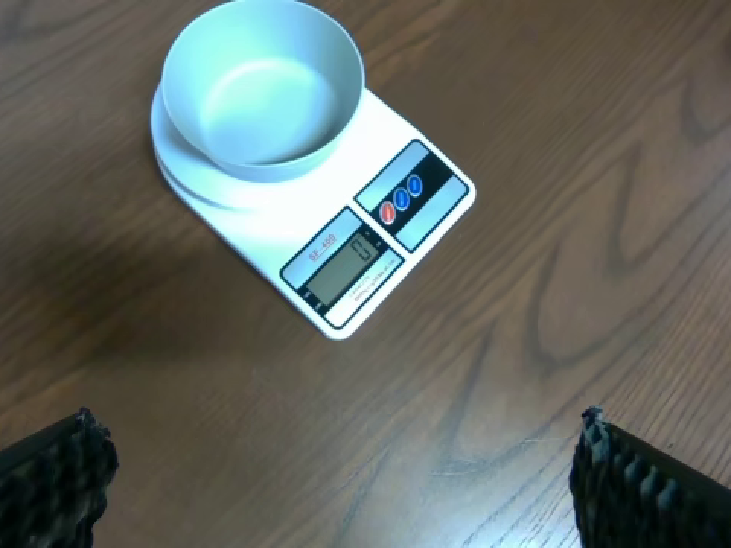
Q1. Depth check: which is nearer the camera, the spot at pixel (331, 134) or the spot at pixel (626, 497)?
A1. spot at pixel (626, 497)

Q2. distance camera the spot at pixel (341, 73)
Give it in centimeters. Number only.
A2. 32.3

Q3. Find the depth of the spot at pixel (710, 422). Give it in centimeters. Number only.
A3. 34.4

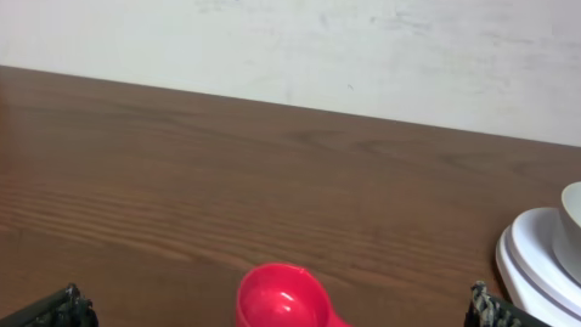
Q4. Depth check: which is nearer the camera, the spot at pixel (21, 249) or the spot at pixel (381, 0)?
A4. spot at pixel (21, 249)

Q5. distance camera the spot at pixel (161, 213)
Give it in centimeters. Number only.
A5. 37.1

Q6. Find the depth of the spot at pixel (102, 304). Give it in centimeters. Number only.
A6. 27.8

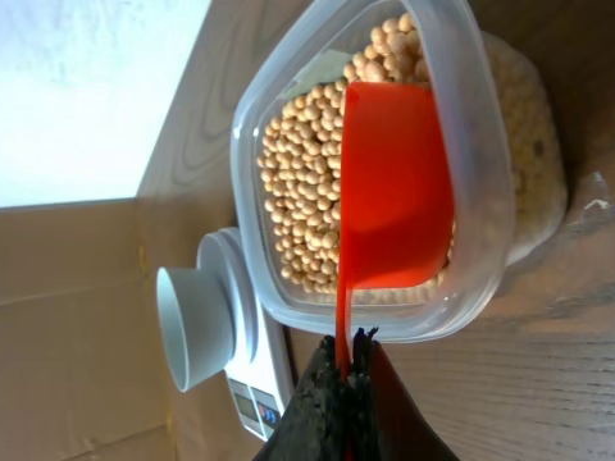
Q7. Depth check: which is nearer the camera, the spot at pixel (568, 115) or the spot at pixel (481, 346)?
A7. spot at pixel (568, 115)

Q8. distance camera the spot at pixel (213, 140)
Give it in centimeters. Number only.
A8. 49.6

Q9. Find the depth of the spot at pixel (538, 126). Give it in centimeters. Number only.
A9. 13.3

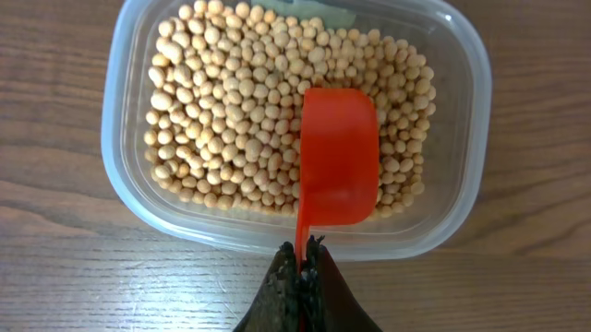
Q10. Depth check: which is nearer the camera, the spot at pixel (391, 161) or the spot at pixel (48, 141)?
A10. spot at pixel (391, 161)

Q11. distance camera the spot at pixel (463, 31)
Give it in centimeters. Number only.
A11. 13.0

Q12. Find the depth of the spot at pixel (158, 128). Give it in centimeters. Number only.
A12. 13.3

